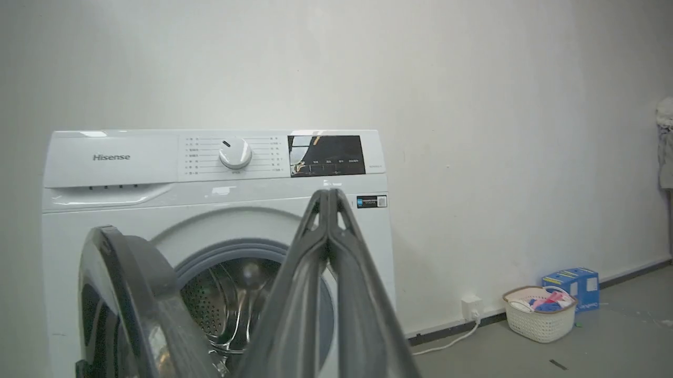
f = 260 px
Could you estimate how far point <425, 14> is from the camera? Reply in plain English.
Somewhere near 1.189m.

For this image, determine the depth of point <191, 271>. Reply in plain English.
The camera is 0.448m from point <191, 271>.

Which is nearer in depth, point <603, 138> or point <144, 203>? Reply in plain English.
Pretty sure it's point <144, 203>.

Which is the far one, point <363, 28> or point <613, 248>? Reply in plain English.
It would be point <613, 248>.

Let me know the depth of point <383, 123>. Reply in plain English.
It's roughly 1.133m from the lens.

